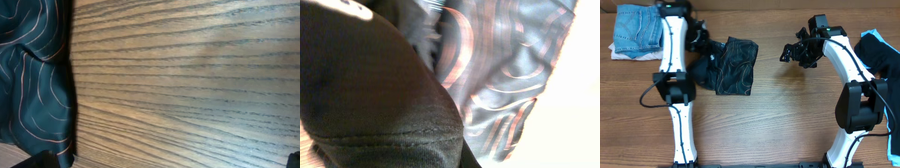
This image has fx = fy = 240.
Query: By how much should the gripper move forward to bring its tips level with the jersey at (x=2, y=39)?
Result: About 6.8 in.
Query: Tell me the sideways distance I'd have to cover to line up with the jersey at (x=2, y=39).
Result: 7.0 in left.
